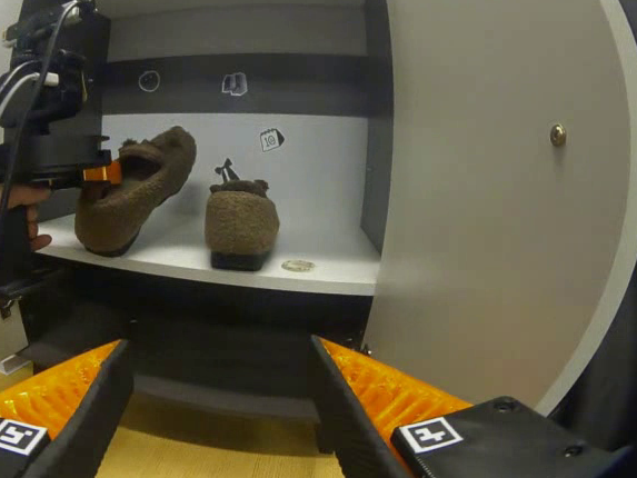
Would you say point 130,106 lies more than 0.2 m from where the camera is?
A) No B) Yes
B
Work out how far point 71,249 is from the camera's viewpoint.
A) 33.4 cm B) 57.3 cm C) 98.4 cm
A
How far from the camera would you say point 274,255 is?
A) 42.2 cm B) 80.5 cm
A
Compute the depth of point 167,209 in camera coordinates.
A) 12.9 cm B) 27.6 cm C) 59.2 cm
C
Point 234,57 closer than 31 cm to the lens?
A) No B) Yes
A
